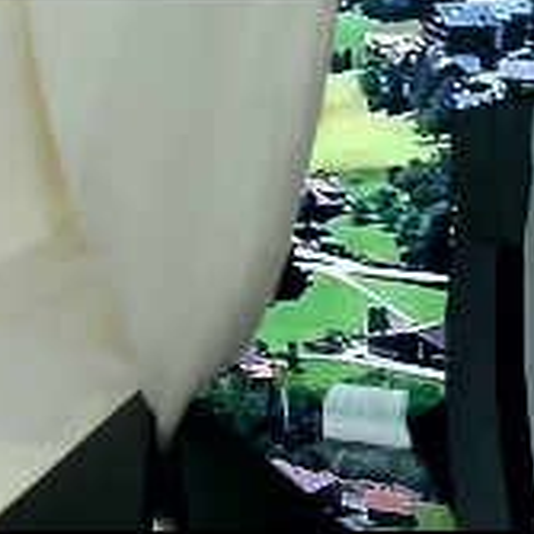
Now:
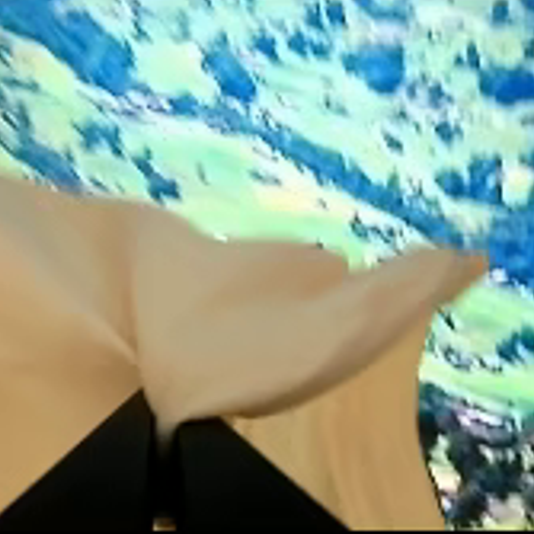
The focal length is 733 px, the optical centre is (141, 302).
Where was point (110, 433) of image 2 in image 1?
on the gripper
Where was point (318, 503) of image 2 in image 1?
on the gripper
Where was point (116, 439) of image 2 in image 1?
on the gripper
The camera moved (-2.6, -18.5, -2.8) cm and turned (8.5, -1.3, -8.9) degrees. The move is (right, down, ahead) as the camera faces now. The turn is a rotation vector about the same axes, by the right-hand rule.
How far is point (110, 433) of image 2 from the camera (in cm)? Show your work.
Match in image 1: it moves with the camera, so can't triangulate
Depth: about 13.9 cm
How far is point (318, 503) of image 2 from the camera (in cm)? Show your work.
Match in image 1: it moves with the camera, so can't triangulate
Depth: about 11.5 cm
